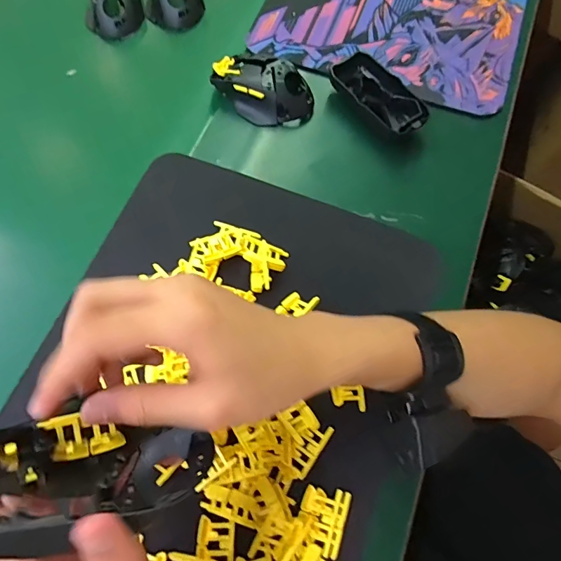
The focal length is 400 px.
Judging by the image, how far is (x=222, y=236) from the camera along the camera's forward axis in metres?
0.366

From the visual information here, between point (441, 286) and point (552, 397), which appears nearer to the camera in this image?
point (552, 397)

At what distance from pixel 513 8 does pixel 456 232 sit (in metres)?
0.316

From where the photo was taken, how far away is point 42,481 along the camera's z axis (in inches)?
7.61

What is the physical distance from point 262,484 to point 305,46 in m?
0.459

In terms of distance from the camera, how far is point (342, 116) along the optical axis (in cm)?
44.8

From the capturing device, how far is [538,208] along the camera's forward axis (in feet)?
2.766

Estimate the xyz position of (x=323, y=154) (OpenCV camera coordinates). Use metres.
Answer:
(0.045, -0.136, 0.438)

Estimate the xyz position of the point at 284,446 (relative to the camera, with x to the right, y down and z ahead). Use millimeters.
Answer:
(2, 125, 309)

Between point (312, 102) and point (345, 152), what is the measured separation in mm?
64

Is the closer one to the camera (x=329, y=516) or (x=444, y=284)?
(x=329, y=516)

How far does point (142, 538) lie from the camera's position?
0.956 ft

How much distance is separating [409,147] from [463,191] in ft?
0.227

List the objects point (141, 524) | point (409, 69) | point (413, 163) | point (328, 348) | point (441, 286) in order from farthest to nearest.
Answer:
point (409, 69) → point (413, 163) → point (441, 286) → point (141, 524) → point (328, 348)

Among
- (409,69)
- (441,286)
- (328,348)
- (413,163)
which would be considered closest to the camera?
(328,348)

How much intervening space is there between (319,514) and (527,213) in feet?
2.615

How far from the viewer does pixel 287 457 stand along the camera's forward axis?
0.308 meters

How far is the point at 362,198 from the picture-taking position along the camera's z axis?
41.5 centimetres

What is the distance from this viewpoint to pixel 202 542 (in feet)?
0.951

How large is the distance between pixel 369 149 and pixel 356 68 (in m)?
0.096

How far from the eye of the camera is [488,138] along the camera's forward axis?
439 millimetres

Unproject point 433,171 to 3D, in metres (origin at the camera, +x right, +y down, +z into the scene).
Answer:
(0.153, -0.110, 0.419)
